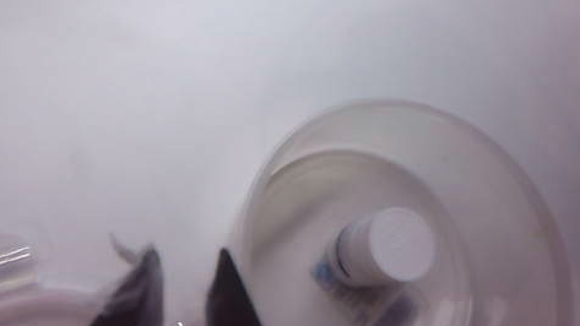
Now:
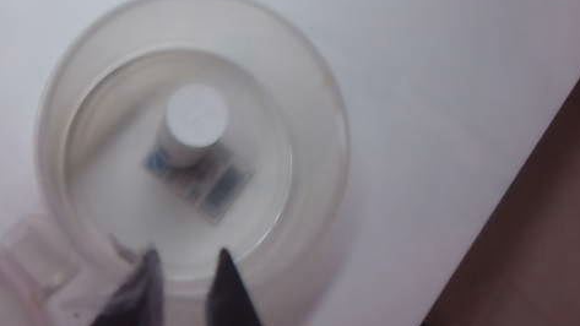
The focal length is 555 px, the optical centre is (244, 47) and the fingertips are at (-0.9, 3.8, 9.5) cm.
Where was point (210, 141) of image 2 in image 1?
[410, 276]
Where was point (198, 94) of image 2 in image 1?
[405, 222]
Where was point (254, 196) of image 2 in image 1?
out of view
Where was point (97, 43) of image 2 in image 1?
[304, 136]
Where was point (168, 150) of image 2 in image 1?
[351, 268]
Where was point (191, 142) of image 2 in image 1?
[393, 274]
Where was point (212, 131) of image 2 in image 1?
[415, 267]
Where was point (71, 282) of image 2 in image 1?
out of view
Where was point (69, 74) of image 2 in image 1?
[275, 160]
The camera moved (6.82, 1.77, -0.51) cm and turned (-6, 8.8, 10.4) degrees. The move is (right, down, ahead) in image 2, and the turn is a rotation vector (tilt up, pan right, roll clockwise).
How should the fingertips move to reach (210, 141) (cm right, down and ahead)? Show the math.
In image 1: (410, 276)
Lens distortion: small
Corrected for the turn = (410, 276) rotated by (6, -8.8, -10.4) degrees = (347, 180)
Parallax in x = 347 - 210 = 137 px
Pixels from centre = 347 - 244 = 103 px
Depth = (focal length × move right - pixels from centre × move ahead) / parallax = (555 × 6.82 - 103 × (-0.51)) / 137 = (3785.1 - (-52.53)) / 137 = 3837.63 / 137 = 28.0 cm
Right of the camera = (x - centre x) × depth / focal length = (210 - 244) × 28.0 / 555 = -1.7 cm
Down from the camera = (y - centre y) × depth / focal length = (141 - 47) × 28.0 / 555 = 4.7 cm
Offset = (right, down, depth) - fingertips = (-1.7, 4.7, 28.0) - (-0.9, 3.8, 9.5) = (-0.8, 0.9, 18.5) cm
Is that point where the fingertips would close? no
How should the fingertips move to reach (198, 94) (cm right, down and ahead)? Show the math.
In image 1: (405, 222)
Lens distortion: small
Corrected for the turn = (405, 222) rotated by (6, -8.8, -10.4) degrees = (335, 133)
Parallax in x = 335 - 198 = 137 px
Pixels from centre = 335 - 244 = 91 px
Depth = (focal length × move right - pixels from centre × move ahead) / parallax = (555 × 6.82 - 91 × (-0.51)) / 137 = (3785.1 - (-46.41)) / 137 = 3831.51 / 137 = 28.0 cm
Right of the camera = (x - centre x) × depth / focal length = (198 - 244) × 28.0 / 555 = -2.3 cm
Down from the camera = (y - centre y) × depth / focal length = (94 - 47) × 28.0 / 555 = 2.4 cm
Offset = (right, down, depth) - fingertips = (-2.3, 2.4, 28.0) - (-0.9, 3.8, 9.5) = (-1.4, -1.4, 18.5) cm
Is that point where the fingertips would close? no
